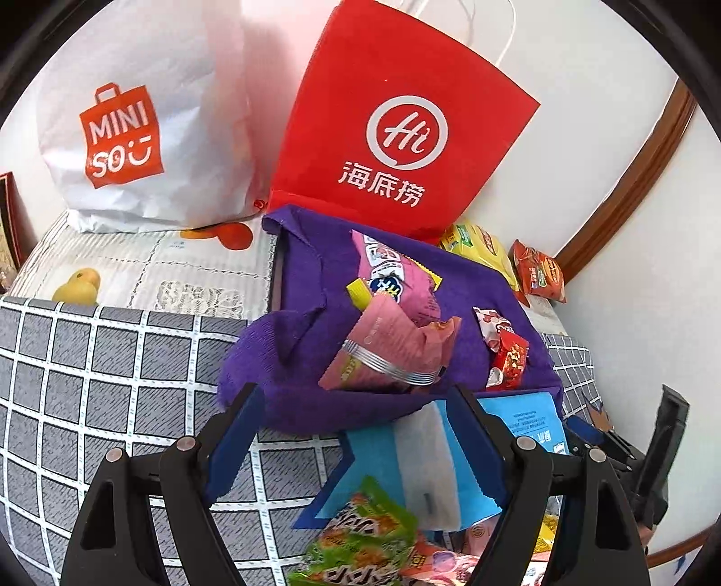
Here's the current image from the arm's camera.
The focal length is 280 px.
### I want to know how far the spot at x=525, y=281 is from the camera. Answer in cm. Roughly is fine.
48 centimeters

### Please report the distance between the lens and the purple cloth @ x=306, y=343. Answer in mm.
213 millimeters

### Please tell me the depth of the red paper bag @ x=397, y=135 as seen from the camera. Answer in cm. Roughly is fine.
23 centimeters

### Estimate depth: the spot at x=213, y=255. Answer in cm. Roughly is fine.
24 centimeters

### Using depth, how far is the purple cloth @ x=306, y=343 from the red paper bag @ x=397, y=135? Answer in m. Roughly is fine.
0.21 meters

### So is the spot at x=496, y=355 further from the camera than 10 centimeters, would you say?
Yes

